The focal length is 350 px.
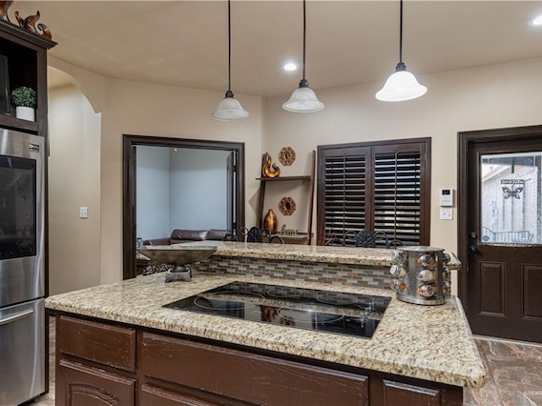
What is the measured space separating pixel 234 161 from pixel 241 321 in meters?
3.44

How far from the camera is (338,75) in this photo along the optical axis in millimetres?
3766

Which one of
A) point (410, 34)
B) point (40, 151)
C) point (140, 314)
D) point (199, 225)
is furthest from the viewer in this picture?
point (199, 225)

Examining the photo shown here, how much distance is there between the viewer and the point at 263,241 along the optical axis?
454 cm

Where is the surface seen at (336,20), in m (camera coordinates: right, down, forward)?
(0.49, -1.36, 2.62)

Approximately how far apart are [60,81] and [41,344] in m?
3.10

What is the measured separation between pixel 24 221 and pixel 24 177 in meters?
0.28

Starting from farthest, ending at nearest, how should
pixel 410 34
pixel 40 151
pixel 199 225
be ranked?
pixel 199 225
pixel 410 34
pixel 40 151

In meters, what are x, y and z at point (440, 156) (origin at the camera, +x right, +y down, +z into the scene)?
(1.75, -0.48, 3.63)

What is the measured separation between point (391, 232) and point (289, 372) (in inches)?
121

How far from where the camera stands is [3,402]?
7.16 ft

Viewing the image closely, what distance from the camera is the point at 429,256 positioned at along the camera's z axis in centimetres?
131

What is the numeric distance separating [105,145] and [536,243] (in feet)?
14.7

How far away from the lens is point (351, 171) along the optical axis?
4.03 m

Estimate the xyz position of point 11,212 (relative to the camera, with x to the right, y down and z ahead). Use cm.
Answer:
(-162, 6, 221)

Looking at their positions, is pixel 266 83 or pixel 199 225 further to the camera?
pixel 199 225

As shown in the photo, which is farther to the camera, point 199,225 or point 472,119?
point 199,225

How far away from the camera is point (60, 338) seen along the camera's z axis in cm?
143

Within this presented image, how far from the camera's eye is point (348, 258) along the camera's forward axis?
1680 millimetres

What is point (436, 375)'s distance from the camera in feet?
2.75

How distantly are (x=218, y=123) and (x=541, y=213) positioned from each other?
3.53 meters

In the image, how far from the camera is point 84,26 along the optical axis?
2.74 metres

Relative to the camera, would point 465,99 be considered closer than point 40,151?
No
